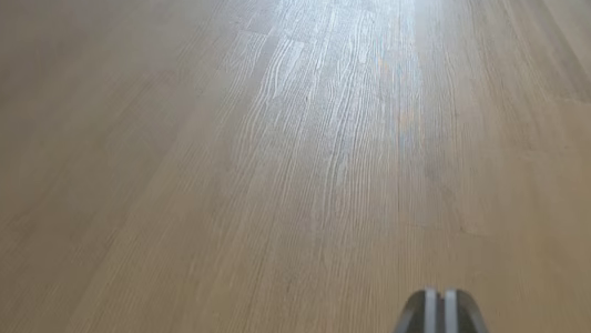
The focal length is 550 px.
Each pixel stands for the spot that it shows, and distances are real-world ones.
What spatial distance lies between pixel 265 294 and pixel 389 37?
0.91 metres

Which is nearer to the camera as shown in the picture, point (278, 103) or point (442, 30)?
point (278, 103)

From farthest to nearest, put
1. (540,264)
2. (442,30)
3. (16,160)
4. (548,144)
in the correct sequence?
(442,30), (548,144), (16,160), (540,264)

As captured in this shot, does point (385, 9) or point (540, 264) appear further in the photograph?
point (385, 9)

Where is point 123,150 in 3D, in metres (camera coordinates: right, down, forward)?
(-0.253, -0.020, 0.946)

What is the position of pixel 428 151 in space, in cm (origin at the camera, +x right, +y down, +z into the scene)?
(24.1, -3.1, 100.0)

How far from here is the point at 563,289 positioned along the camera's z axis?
0.72 m

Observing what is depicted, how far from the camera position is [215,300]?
2.292 feet

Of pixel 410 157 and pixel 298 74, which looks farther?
pixel 298 74

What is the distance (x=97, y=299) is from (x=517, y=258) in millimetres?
559

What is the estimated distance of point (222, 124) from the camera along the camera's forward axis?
3.359 feet

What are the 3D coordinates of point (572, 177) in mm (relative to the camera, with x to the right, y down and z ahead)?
(525, 11, 968)

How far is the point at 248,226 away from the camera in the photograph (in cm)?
81.1

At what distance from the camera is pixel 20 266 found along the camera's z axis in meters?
0.74

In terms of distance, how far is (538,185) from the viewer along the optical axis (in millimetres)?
934

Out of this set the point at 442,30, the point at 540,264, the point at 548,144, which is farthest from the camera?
the point at 442,30

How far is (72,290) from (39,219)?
0.468ft

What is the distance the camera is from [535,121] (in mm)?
1134

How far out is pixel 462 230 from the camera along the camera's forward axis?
820 millimetres

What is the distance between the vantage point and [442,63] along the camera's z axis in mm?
1326

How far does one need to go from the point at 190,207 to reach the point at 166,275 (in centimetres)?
13.5

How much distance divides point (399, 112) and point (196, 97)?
0.38 metres

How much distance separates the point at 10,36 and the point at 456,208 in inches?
35.77
